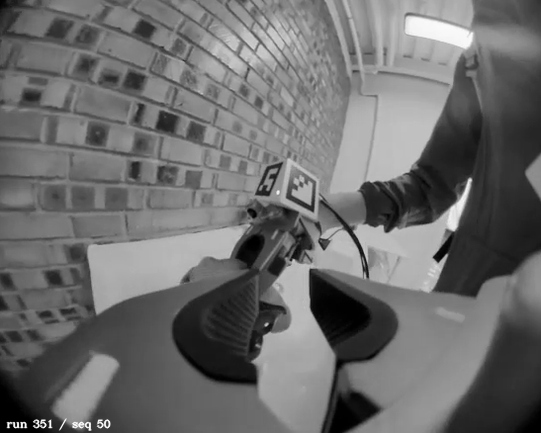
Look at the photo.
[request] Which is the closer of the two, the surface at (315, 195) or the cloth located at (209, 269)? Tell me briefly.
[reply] The cloth located at (209, 269) is closer to the camera.
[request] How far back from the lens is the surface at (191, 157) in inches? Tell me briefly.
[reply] 13.8 inches.
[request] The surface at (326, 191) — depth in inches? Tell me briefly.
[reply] Roughly 62.4 inches.
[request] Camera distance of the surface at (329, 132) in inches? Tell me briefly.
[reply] 44.5 inches.
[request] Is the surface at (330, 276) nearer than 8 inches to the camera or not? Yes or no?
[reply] Yes
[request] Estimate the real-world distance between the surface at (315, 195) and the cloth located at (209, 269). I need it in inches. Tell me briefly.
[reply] I get 6.3 inches.
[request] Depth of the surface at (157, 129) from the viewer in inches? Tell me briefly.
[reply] 10.1 inches.
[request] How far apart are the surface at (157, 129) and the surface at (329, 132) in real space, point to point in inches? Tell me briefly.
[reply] Looks like 50.8 inches.
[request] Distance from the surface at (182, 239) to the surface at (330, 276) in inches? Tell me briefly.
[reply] 16.9 inches
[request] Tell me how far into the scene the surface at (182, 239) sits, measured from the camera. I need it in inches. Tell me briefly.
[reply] Roughly 15.8 inches.
